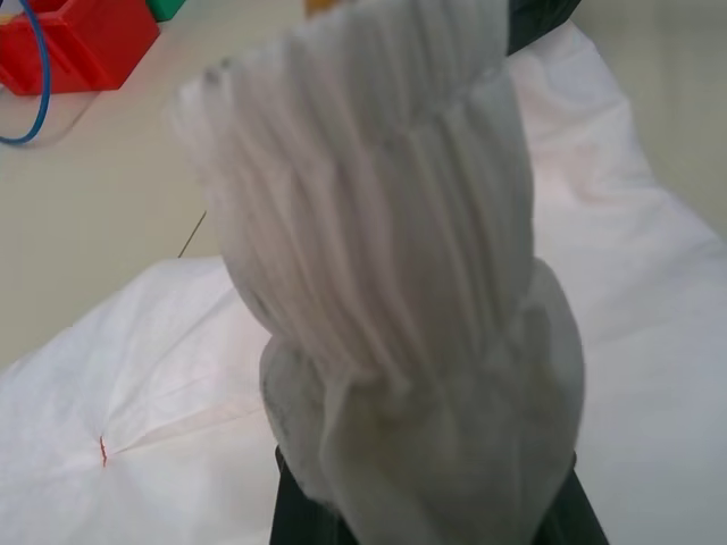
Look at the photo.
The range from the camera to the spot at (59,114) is 43.4 centimeters.
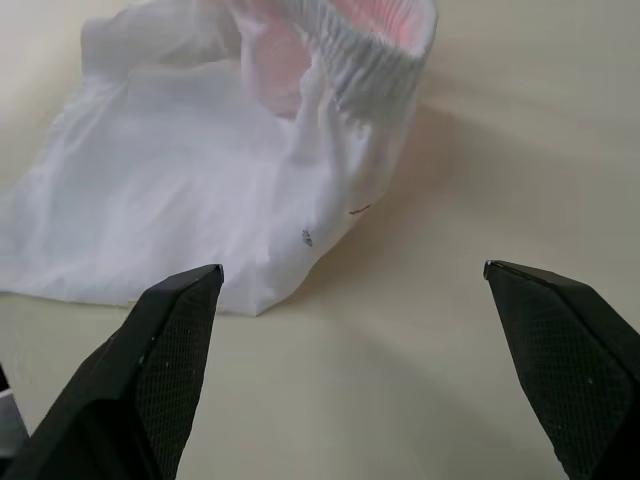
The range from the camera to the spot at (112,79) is 29.3 centimeters.
